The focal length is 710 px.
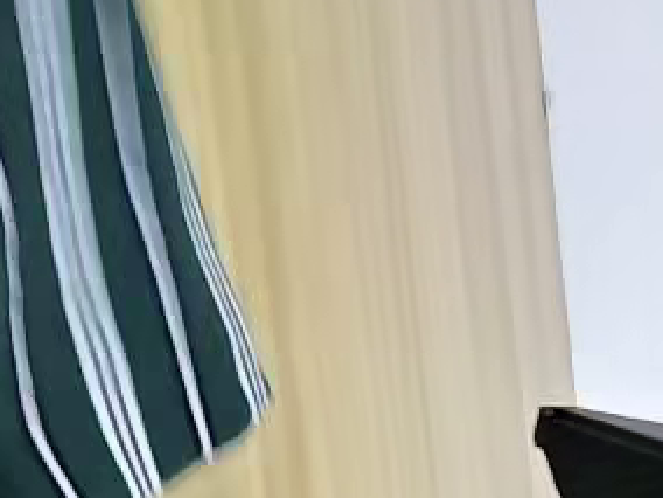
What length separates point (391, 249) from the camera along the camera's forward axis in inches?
10.69

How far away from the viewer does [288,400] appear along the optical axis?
0.187m

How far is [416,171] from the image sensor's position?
0.310m

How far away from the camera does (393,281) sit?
0.270m

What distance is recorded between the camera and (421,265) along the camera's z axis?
301 mm

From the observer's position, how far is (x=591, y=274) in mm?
674

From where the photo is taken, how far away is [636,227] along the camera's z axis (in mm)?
661
